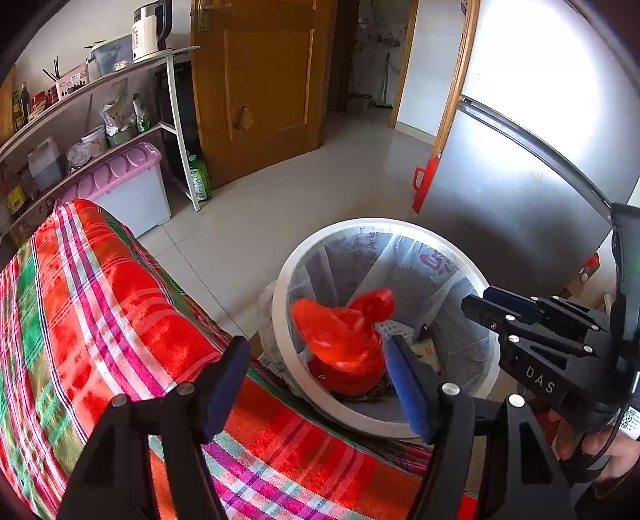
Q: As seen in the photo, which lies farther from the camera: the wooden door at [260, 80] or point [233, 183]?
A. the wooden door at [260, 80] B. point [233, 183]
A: B. point [233, 183]
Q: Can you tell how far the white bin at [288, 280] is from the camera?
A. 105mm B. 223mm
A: B. 223mm
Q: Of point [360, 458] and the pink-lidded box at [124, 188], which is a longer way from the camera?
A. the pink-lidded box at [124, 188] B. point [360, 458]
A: A. the pink-lidded box at [124, 188]
